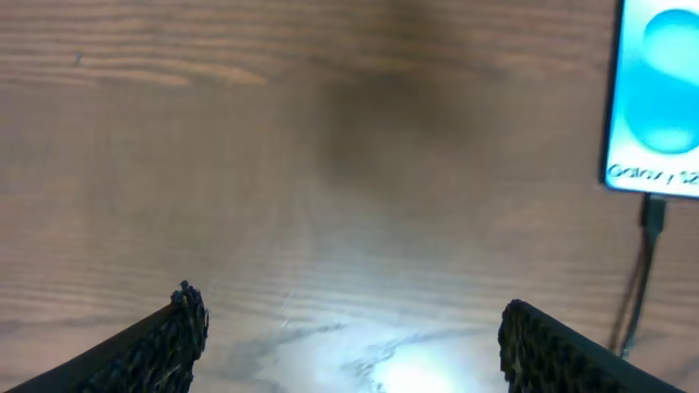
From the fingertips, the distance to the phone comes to 265 millimetres.
